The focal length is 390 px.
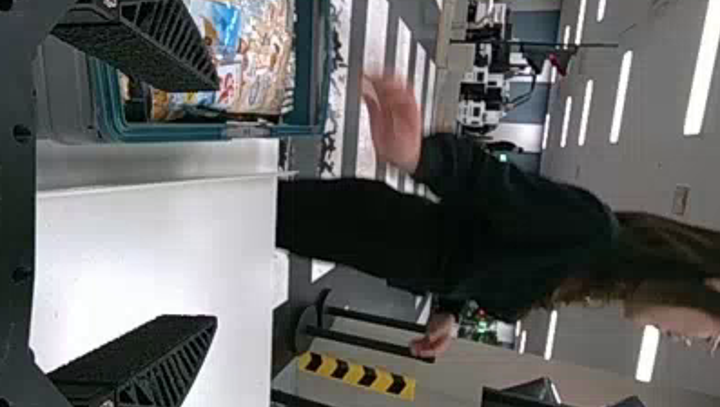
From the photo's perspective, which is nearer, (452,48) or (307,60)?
(307,60)

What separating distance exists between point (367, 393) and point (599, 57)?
7337 millimetres

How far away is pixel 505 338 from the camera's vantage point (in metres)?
11.209

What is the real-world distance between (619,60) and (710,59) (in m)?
2.971

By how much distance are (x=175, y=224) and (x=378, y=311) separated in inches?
166.51

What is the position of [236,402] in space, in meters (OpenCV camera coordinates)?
(-0.205, 0.331, 0.652)

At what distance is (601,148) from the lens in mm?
6272

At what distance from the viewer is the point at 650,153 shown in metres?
4.265

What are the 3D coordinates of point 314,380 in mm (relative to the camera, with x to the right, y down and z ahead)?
(-301, 1178, 2611)

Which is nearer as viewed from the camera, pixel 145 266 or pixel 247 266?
pixel 145 266

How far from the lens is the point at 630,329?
13.615 feet

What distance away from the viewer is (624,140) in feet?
17.018

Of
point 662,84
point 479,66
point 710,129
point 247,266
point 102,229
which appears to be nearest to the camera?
point 102,229

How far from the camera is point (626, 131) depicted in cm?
512.9

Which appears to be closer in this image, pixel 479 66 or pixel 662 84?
pixel 662 84

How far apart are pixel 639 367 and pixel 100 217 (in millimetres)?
4706

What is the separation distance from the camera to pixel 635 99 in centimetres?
497.5

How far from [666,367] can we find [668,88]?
9.136 ft

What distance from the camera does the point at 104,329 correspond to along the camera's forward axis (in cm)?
41.1

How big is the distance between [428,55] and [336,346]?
4.296 m

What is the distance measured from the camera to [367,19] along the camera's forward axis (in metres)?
3.077

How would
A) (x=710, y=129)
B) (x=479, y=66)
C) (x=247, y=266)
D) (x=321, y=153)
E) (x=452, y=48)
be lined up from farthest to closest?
(x=479, y=66), (x=452, y=48), (x=710, y=129), (x=321, y=153), (x=247, y=266)

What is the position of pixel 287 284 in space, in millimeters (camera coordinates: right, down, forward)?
(-442, 494, 2409)
